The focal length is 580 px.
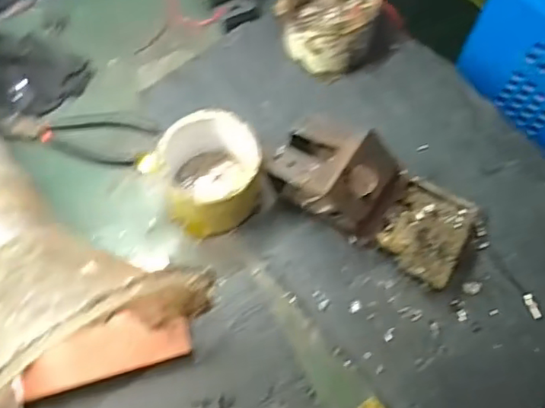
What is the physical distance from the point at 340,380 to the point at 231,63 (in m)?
0.315

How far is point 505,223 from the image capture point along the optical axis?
52.7 cm

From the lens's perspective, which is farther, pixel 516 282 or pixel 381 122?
pixel 381 122

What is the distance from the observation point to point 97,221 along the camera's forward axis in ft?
1.715

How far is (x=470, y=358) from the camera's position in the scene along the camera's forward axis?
19.08 inches

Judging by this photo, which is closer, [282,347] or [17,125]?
[282,347]

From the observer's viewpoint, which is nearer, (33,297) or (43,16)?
(33,297)

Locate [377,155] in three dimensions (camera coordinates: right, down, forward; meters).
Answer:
(0.084, -0.038, 0.476)

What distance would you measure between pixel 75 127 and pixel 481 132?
14.85 inches

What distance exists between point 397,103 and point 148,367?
1.103ft

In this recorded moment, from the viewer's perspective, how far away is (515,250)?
0.516m

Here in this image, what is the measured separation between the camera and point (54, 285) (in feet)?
1.104

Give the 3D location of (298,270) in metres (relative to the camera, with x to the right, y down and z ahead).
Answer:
(0.023, 0.058, 0.508)

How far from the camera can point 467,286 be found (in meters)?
0.508

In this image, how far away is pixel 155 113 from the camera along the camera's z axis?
552 millimetres

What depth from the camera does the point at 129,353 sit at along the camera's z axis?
45.5cm

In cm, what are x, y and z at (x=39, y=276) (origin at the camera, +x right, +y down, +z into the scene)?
(-14.1, 4.4, 34.2)

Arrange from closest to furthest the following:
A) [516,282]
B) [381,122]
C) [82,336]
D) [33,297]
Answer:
1. [33,297]
2. [82,336]
3. [516,282]
4. [381,122]

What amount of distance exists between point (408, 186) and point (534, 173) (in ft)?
0.364

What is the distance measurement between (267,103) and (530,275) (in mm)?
281

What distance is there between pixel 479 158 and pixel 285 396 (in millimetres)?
277

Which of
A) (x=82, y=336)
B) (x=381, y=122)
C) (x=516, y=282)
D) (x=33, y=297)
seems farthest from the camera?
(x=381, y=122)

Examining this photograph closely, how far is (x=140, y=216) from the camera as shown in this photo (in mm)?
525
